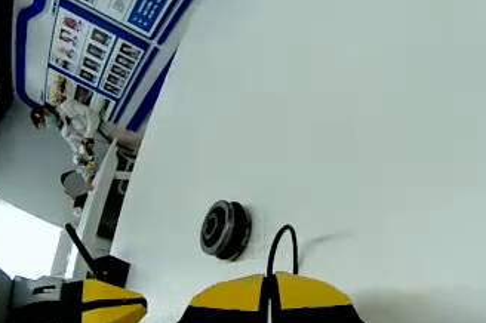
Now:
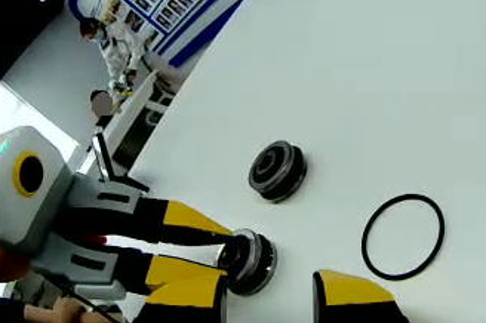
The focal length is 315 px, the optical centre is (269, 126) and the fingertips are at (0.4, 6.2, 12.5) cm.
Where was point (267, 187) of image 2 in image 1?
[218, 249]
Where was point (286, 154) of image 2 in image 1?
[226, 213]
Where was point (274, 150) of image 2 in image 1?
[215, 211]
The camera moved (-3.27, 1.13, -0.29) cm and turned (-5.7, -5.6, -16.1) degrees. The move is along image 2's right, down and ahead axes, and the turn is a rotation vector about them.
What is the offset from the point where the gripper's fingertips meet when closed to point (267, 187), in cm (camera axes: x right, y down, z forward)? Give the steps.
In image 1: (218, 249)
Lens distortion: too large to triangulate
Depth by eye ≈ 21.2 cm
Right of the camera = (x − centre x) × depth ÷ focal length = (267 − 269) × 21.2 ÷ 315 = -0.1 cm
Down from the camera = (y − centre y) × depth ÷ focal length = (187 − 126) × 21.2 ÷ 315 = 4.1 cm
From the fingertips = (right, down, depth) − fingertips = (-0.1, 4.1, 21.2) − (0.4, 6.2, 12.5) = (-0.5, -2.1, 8.7) cm
Between the fingers? no
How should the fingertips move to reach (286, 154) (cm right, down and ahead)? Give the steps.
In image 1: (226, 213)
Lens distortion: small
With the camera's turn undone = (226, 213) rotated by (5.7, 5.6, 16.1) degrees = (240, 169)
Parallax in x = 240 − 286 = -46 px
Pixels from centre = 240 − 269 = -29 px
Depth = (focal length × move right − pixels from centre × move ahead) ÷ parallax = (315 × (-3.27) − (-29) × (-0.29)) ÷ (-46) = (-1030.05 − 8.41) ÷ (-46) = -1038.46 ÷ (-46) = 22.6 cm
Right of the camera = (x − centre x) × depth ÷ focal length = (286 − 269) × 22.6 ÷ 315 = 1.2 cm
Down from the camera = (y − centre y) × depth ÷ focal length = (154 − 126) × 22.6 ÷ 315 = 2.0 cm
From the fingertips = (right, down, depth) − fingertips = (1.2, 2.0, 22.6) − (0.4, 6.2, 12.5) = (0.8, -4.2, 10.1) cm
Between the fingers? no
